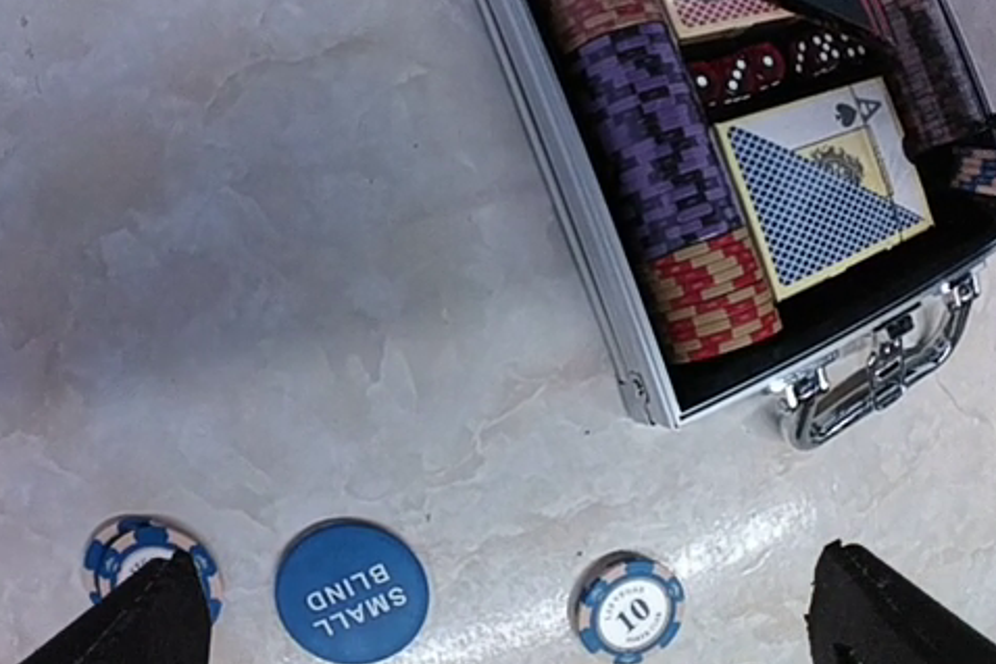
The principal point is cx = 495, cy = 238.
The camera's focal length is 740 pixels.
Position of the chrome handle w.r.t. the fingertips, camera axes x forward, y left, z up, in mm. (161, -154, 1)
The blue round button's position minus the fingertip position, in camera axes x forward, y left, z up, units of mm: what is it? (117, 46, -58)
